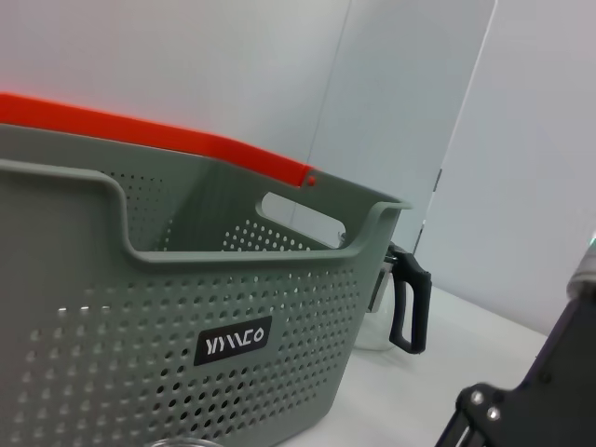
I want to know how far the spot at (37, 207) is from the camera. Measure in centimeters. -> Approximately 22.3 cm.
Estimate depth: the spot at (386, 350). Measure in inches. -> Approximately 26.4 in.
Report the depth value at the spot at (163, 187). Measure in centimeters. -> Approximately 56.6 cm.
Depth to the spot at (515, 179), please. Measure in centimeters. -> Approximately 96.9 cm.
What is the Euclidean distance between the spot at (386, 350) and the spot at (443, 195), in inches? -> Approximately 17.9 in.
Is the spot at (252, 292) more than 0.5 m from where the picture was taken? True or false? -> False.
